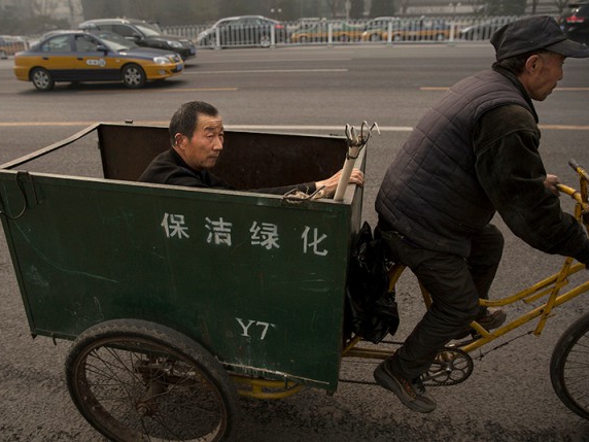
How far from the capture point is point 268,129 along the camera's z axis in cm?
791

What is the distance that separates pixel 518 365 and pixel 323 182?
178cm

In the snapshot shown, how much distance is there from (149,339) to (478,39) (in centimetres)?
2252

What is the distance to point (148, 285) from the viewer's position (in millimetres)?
2117

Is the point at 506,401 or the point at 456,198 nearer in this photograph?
the point at 456,198

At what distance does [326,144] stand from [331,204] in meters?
1.20

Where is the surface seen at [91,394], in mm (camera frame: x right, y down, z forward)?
(-986, 839, 2447)

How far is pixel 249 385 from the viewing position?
2.54 metres

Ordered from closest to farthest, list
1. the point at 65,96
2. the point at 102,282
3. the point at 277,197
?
the point at 277,197
the point at 102,282
the point at 65,96

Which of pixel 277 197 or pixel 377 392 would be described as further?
pixel 377 392

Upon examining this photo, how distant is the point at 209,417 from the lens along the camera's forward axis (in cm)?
269

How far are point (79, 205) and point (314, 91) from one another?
30.9 ft

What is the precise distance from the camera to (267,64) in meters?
15.7

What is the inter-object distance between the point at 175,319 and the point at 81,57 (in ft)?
39.0

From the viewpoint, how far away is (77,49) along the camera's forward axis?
485 inches

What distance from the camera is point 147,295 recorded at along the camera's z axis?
7.03 ft

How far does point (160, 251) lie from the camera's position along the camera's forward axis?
6.62ft

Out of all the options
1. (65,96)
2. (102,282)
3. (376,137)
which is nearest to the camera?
(102,282)

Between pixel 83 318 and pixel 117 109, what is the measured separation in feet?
27.7

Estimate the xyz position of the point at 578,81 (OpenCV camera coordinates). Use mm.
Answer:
(6127, -3004, 11119)

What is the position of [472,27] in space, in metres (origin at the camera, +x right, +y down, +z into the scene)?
(7.41, -8.08, 21.39)

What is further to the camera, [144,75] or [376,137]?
[144,75]

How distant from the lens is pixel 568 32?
1607cm
